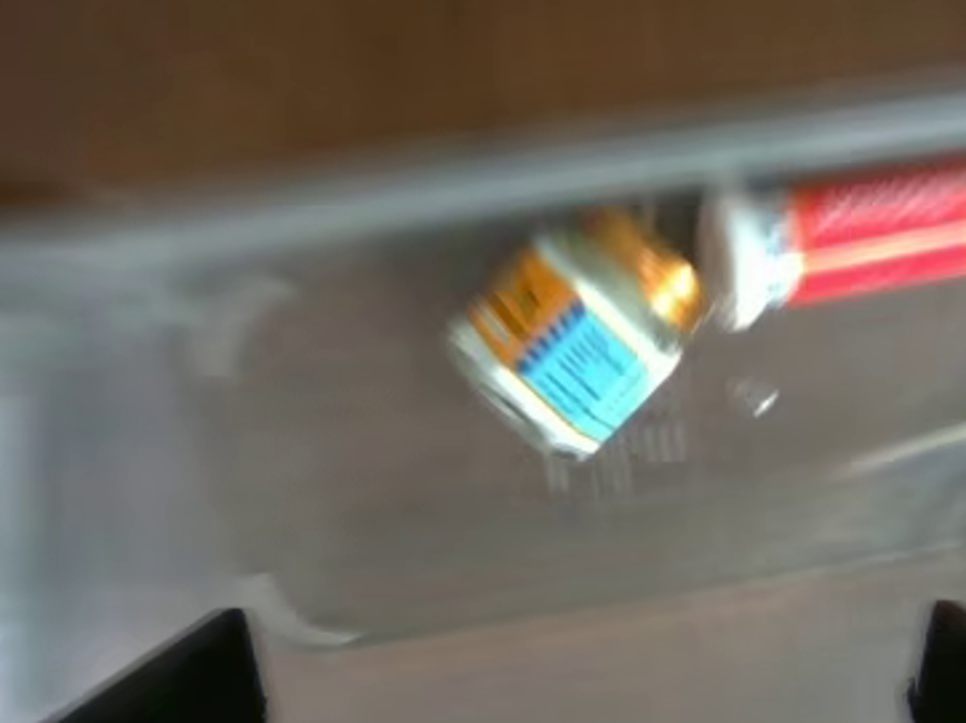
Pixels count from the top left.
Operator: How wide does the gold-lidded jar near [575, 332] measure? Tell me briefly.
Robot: Close to 2.4 inches.
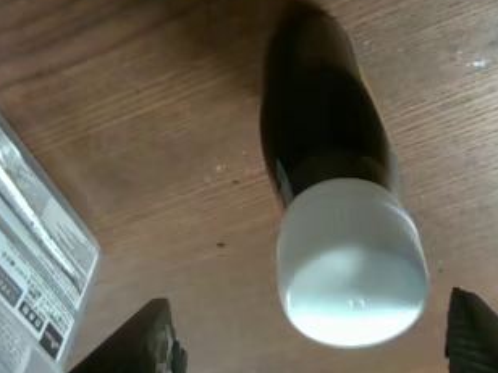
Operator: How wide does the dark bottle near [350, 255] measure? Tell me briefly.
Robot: Close to 1.1 inches.
